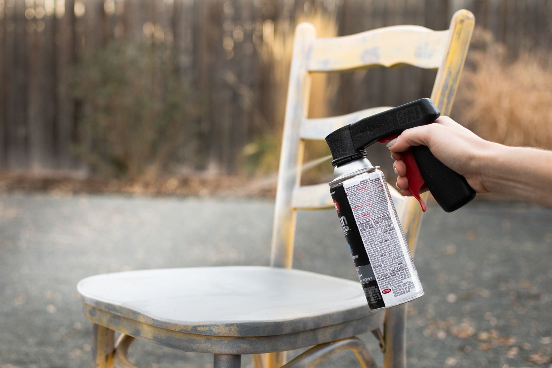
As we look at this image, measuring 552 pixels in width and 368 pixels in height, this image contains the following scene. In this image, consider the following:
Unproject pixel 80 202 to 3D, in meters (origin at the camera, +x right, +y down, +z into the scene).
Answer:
(-1.54, 0.14, 4.12)

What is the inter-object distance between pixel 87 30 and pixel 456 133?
561cm

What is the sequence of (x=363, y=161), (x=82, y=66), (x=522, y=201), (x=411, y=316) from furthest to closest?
(x=82, y=66) > (x=522, y=201) > (x=411, y=316) > (x=363, y=161)

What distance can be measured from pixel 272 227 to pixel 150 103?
79.1 inches

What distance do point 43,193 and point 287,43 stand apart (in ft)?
8.48

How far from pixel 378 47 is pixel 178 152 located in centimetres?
436

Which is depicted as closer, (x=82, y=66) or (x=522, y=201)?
(x=522, y=201)

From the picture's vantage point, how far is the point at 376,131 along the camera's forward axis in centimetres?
66

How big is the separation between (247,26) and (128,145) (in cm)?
177

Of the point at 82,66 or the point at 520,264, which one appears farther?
the point at 82,66

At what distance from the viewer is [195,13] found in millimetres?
5539

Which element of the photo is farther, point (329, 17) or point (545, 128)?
point (329, 17)

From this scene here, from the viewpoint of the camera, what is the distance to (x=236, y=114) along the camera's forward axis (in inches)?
217

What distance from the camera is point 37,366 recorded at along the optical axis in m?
1.70

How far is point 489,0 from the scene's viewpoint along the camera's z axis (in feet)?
17.0

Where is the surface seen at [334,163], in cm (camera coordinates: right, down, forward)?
(8, -3, 68)

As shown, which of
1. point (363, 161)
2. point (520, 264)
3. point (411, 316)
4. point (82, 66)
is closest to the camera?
point (363, 161)

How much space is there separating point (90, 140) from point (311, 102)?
236 centimetres

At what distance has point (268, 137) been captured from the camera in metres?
5.02

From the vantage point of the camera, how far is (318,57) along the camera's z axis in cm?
121

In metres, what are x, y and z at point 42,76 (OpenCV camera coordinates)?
(-2.52, -1.16, 5.64)

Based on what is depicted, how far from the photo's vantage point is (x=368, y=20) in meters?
5.39

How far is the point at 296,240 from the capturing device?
3295mm
